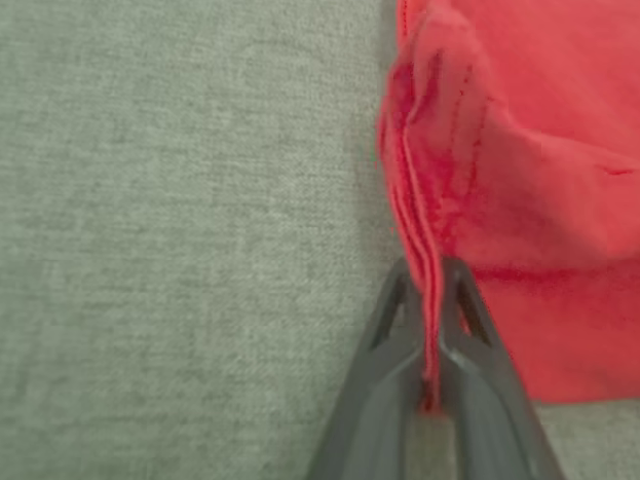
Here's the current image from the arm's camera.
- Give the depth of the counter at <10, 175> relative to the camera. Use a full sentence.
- From where the picture was taken, the counter at <10, 175> is about 11 cm away.
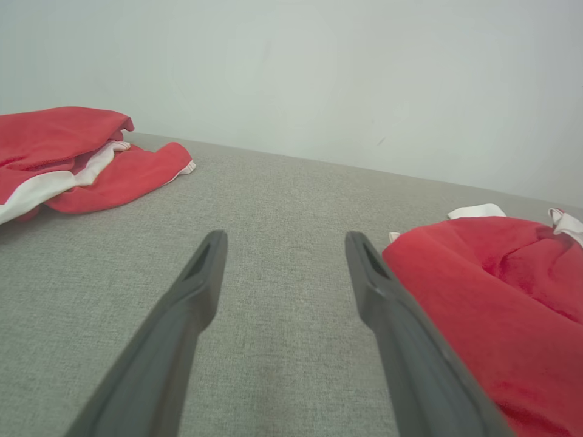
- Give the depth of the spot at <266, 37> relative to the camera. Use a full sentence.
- From where the picture was taken, the spot at <266, 37> is about 54 cm away.
